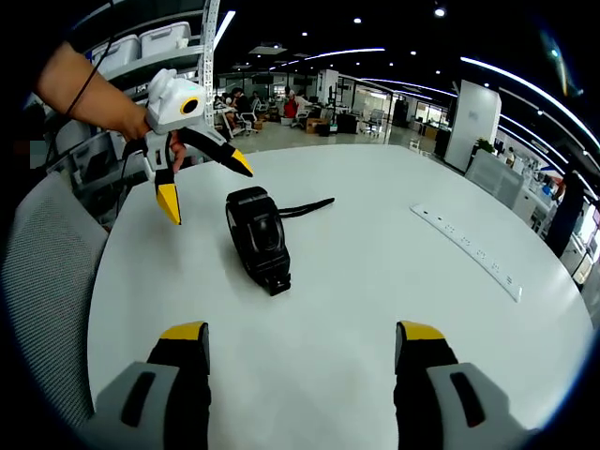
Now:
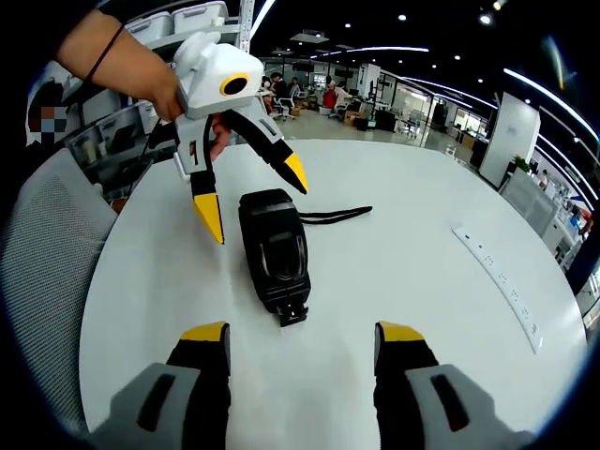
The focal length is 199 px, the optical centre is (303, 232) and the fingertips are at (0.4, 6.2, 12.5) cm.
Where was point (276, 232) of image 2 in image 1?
[258, 214]
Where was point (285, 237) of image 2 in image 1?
[265, 216]
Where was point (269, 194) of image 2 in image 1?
[250, 190]
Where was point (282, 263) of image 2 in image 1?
[266, 235]
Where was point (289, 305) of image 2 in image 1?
[274, 276]
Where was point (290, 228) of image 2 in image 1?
[268, 210]
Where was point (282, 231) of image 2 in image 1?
[263, 213]
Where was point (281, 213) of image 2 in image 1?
[261, 201]
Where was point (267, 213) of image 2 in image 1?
[250, 202]
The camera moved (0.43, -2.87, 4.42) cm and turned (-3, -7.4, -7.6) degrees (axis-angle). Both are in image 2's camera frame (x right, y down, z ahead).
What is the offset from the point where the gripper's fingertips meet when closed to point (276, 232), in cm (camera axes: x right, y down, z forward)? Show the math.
Same point in image 1: (258, 214)
Lens distortion: small
Without the rotation = (258, 214) rotated by (3, 7.4, 7.6) degrees = (288, 200)
Disparity in y = 200 - 232 = -32 px
Pixels from centre = 200 - 232 = -32 px
Depth = (focal length * move down - pixels from centre * move ahead) / disparity = (199 * (-2.87) - (-32) * 4.42) / (-32) = (-571.13 - (-141.44)) / (-32) = -429.69 / (-32) = 13.4 cm
Right of the camera = (x - centre x) * depth / focal length = (276 - 303) * 13.4 / 199 = -1.8 cm
Down from the camera = (y - centre y) * depth / focal length = (232 - 232) * 13.4 / 199 = 0.0 cm
From the fingertips = (right, down, depth) - fingertips = (-1.8, 0.0, 13.4) - (0.4, 6.2, 12.5) = (-2.2, -6.2, 0.9) cm
Would closing now pinch that exact spot? no
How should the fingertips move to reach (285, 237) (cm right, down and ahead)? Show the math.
Same point in image 1: (265, 216)
Lens distortion: small
Without the rotation = (265, 216) rotated by (3, 7.4, 7.6) degrees = (294, 203)
Disparity in y = 203 - 237 = -34 px
Pixels from centre = 203 - 232 = -29 px
Depth = (focal length * move down - pixels from centre * move ahead) / disparity = (199 * (-2.87) - (-29) * 4.42) / (-34) = (-571.13 - (-128.18)) / (-34) = -442.95 / (-34) = 13.0 cm
Right of the camera = (x - centre x) * depth / focal length = (285 - 303) * 13.0 / 199 = -1.2 cm
Down from the camera = (y - centre y) * depth / focal length = (237 - 232) * 13.0 / 199 = 0.3 cm
From the fingertips = (right, down, depth) - fingertips = (-1.2, 0.3, 13.0) - (0.4, 6.2, 12.5) = (-1.6, -5.9, 0.5) cm
Would closing now pinch that exact spot? no
